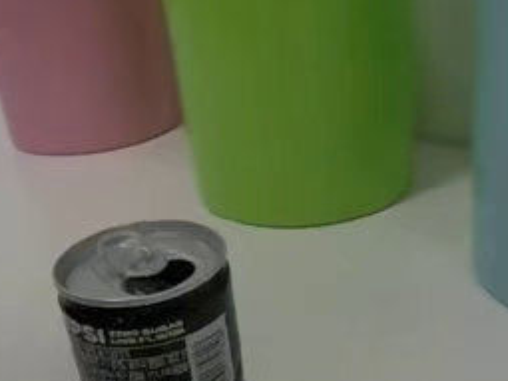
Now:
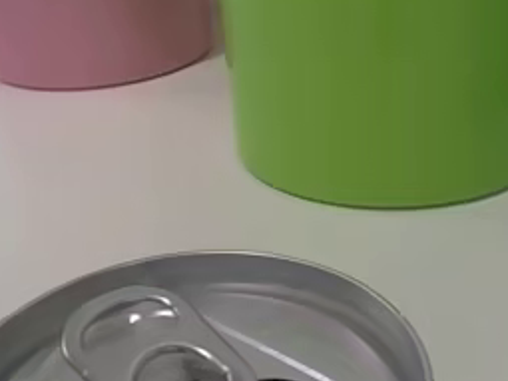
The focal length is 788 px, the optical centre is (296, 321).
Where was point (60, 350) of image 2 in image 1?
[96, 251]
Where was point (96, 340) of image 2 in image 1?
[109, 247]
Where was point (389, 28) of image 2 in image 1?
[284, 109]
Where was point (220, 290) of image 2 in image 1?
[156, 231]
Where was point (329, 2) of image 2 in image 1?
[245, 94]
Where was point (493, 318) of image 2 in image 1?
[351, 287]
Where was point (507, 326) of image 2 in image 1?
[359, 291]
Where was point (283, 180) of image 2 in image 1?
[225, 210]
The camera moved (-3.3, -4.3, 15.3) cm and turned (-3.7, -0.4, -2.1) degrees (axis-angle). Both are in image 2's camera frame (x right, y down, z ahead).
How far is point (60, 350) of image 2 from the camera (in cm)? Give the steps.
Same point in image 1: (96, 251)
Lens distortion: small
Without the rotation = (96, 251) rotated by (3.7, 0.4, 2.1) degrees = (104, 192)
Parallax in y = 192 − 350 = -158 px
Pixels from centre = 192 − 321 = -129 px
Depth = (focal length × move down − pixels from centre × move ahead) ÷ parallax = (788 × (-4.3) − (-129) × 15.3) ÷ (-158) = (-3388.4 − (-1973.7)) ÷ (-158) = -1414.7 ÷ (-158) = 9.0 cm
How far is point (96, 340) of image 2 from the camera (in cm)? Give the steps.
Same point in image 1: (109, 247)
Lens distortion: small
Without the rotation = (109, 247) rotated by (3.7, 0.4, 2.1) degrees = (117, 189)
Parallax in y = 189 − 340 = -151 px
Pixels from centre = 189 − 321 = -132 px
Depth = (focal length × move down − pixels from centre × move ahead) ÷ parallax = (788 × (-4.3) − (-132) × 15.3) ÷ (-151) = (-3388.4 − (-2019.6)) ÷ (-151) = -1368.8 ÷ (-151) = 9.1 cm
